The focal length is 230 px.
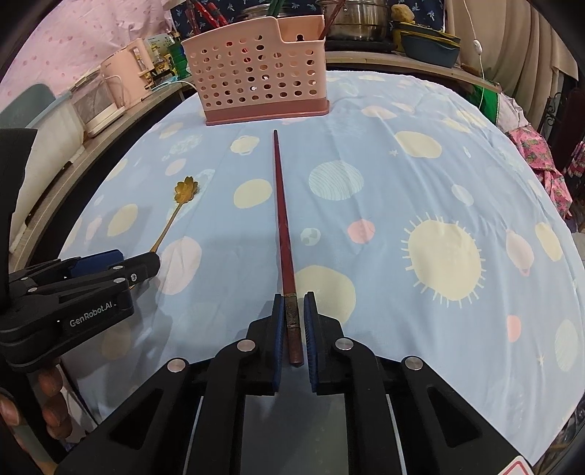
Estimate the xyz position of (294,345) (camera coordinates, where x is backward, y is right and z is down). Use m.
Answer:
(-0.110, 0.000, 0.051)

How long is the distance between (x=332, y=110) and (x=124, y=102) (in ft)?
2.409

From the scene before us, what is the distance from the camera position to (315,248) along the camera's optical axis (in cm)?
14.6

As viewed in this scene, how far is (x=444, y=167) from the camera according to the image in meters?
0.173

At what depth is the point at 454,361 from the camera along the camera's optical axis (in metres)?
0.091

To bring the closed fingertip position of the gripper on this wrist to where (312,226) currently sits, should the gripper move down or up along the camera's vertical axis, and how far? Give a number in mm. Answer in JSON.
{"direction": "up", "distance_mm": 50}

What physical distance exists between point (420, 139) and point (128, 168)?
16.04 inches

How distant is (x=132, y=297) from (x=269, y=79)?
0.918 ft

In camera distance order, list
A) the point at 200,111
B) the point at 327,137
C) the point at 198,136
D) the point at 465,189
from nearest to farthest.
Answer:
the point at 465,189 < the point at 327,137 < the point at 198,136 < the point at 200,111

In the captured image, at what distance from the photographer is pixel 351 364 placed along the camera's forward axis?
6.7cm

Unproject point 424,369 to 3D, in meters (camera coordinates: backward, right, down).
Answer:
(-0.060, 0.045, 0.043)

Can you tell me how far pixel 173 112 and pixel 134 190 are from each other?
283mm

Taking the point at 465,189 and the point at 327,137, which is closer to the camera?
the point at 465,189

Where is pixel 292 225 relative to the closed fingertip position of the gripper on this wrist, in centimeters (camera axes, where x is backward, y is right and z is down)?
(-3.0, -0.2, -5.0)

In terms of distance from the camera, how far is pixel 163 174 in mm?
232

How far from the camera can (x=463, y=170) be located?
169mm

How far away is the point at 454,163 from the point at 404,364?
20.8cm

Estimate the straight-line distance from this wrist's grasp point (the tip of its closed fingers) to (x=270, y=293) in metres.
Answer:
0.018

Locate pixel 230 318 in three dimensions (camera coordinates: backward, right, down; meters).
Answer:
(-0.126, -0.038, 0.043)

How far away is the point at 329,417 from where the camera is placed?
8.8 cm

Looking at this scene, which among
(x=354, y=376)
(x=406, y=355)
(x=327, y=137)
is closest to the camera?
(x=354, y=376)

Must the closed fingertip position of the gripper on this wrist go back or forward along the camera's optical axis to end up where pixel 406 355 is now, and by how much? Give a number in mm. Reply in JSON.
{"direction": "back", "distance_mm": 30}

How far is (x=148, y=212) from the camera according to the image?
0.643ft

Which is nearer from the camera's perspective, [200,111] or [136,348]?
[136,348]

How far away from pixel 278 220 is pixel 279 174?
5.2cm

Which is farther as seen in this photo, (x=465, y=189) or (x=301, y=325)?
(x=465, y=189)

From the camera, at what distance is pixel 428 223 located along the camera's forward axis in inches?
5.65
